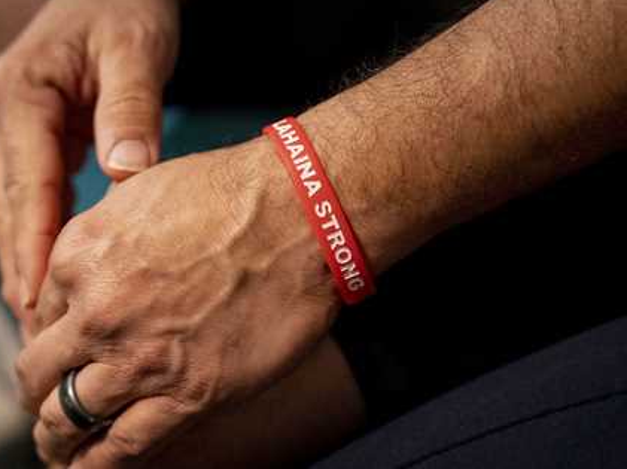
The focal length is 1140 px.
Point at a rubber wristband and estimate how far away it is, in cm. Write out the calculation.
Pixel: (323, 210)
Edges: (282, 119), (364, 298)
Apparent size = sqrt((364 - 282)**2 + (298 - 119)**2) = 197 px
Physical size ~ 6.5 cm
Depth = focal length * physical size / apparent size = 1140 * 6.5 / 197 = 37.6 cm
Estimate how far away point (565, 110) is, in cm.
36.3
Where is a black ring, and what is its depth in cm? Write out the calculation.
Pixel: (75, 404)
Edges: (63, 378), (88, 429)
Apparent size = sqrt((88 - 63)**2 + (429 - 378)**2) = 57 px
Physical size ~ 1.9 cm
Depth = focal length * physical size / apparent size = 1140 * 1.9 / 57 = 38.0 cm
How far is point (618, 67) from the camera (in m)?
0.356
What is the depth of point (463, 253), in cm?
43.7
